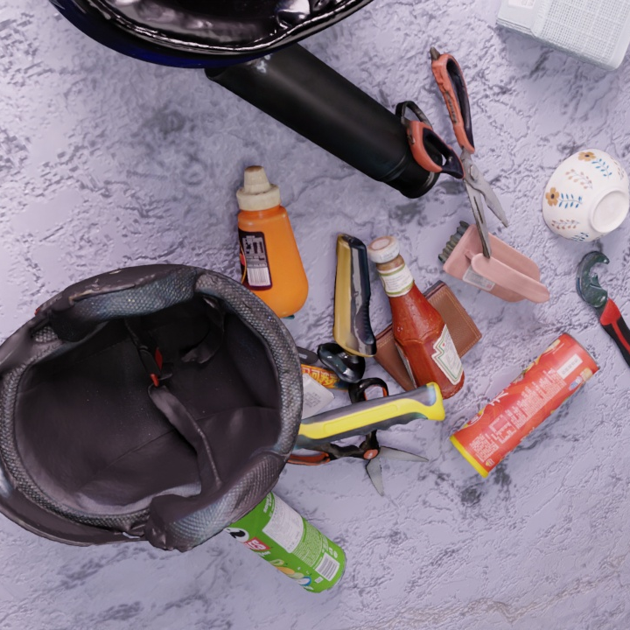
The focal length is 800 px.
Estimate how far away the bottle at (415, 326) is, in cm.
89.0
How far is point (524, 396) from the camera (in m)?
1.036
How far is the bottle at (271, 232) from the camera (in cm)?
78.5
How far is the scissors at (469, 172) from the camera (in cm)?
82.1
